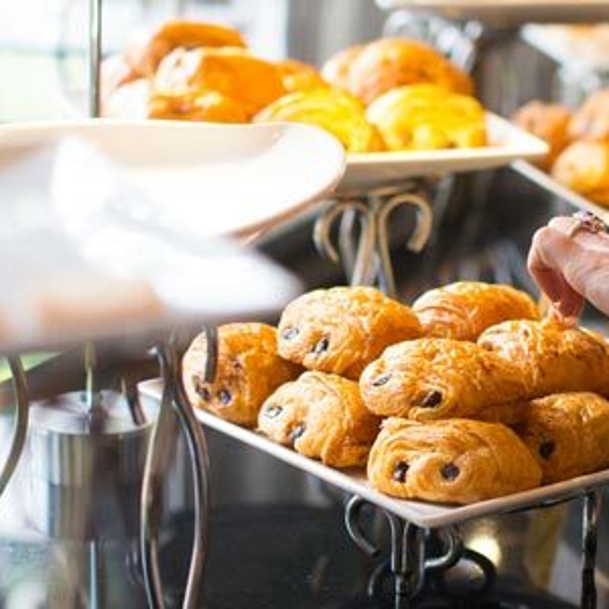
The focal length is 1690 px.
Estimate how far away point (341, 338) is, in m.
1.248
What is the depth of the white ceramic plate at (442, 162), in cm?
156.7
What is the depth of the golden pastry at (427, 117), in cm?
168.7
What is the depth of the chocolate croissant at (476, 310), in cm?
131.7
